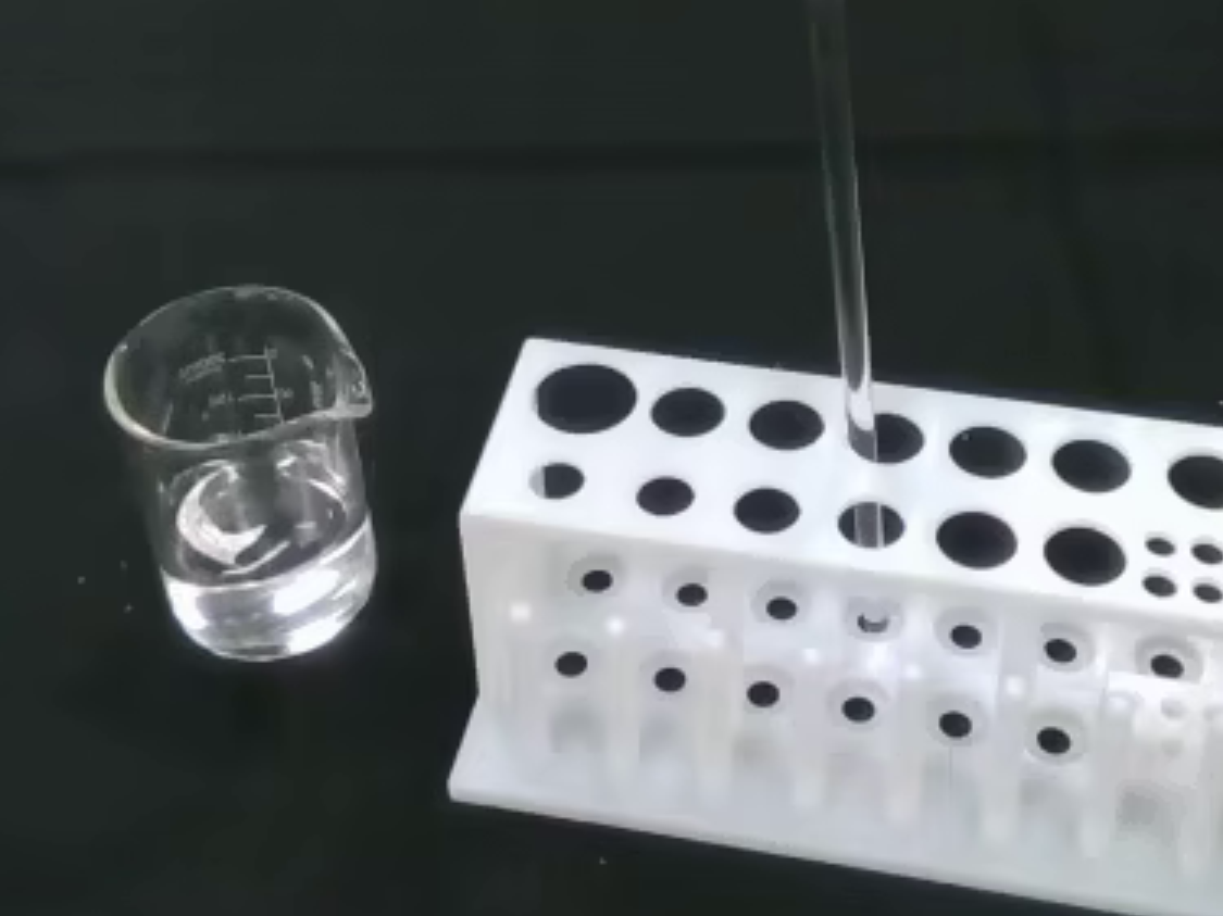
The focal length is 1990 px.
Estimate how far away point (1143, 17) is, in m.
0.864
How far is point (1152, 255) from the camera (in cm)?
74.5
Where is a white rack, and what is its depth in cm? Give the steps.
Pixel: (885, 650)
Endpoints: (843, 863), (925, 388)
Size in the image = √((925 - 843)² + (863 - 388)²) = 482 px
True size ≈ 13.3 cm
Depth = focal length × true size / size in the image = 1990 × 13.3 / 482 = 54.9 cm
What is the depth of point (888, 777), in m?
0.551
